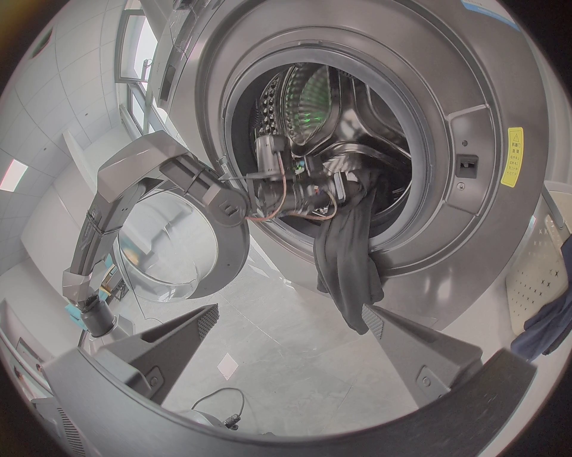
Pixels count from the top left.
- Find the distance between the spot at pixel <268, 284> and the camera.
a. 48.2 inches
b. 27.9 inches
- b.
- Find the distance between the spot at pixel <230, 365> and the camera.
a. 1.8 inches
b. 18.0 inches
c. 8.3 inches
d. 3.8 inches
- b.
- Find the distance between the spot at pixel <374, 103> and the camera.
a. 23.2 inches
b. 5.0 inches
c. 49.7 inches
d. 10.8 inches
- d.
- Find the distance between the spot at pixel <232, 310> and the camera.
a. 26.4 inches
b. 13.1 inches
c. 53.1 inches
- a.
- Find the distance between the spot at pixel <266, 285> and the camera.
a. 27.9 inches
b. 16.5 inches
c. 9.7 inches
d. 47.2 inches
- a.
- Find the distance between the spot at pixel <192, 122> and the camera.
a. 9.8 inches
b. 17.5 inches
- a.
